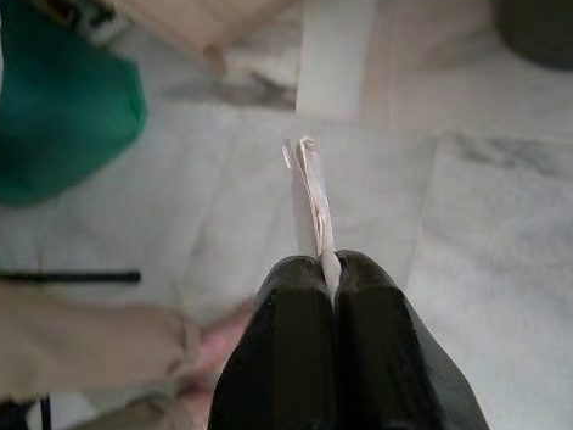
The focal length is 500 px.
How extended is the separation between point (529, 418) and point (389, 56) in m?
0.550

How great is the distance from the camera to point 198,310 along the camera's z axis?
83.5 centimetres

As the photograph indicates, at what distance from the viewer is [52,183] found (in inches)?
38.54

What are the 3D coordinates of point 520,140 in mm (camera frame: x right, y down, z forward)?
(319, -101, 679)

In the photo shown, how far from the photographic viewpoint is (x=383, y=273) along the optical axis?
0.084 metres

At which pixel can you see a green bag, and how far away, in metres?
(27, 127), 0.820 metres

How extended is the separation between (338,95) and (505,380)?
484mm

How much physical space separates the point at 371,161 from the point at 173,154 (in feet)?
1.233

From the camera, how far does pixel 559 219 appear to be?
0.637 m

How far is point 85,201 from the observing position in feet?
3.265

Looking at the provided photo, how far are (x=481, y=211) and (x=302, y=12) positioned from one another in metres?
0.457

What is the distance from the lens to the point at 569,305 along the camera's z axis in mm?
609

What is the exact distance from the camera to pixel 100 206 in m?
0.974

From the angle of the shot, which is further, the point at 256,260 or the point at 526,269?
the point at 256,260

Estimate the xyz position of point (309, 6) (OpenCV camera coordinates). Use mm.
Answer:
(40, -355, 861)

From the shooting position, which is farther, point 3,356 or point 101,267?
point 101,267

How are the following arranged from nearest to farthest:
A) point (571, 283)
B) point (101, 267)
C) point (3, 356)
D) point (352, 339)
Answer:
point (352, 339) → point (3, 356) → point (571, 283) → point (101, 267)

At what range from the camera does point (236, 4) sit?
77.1 centimetres
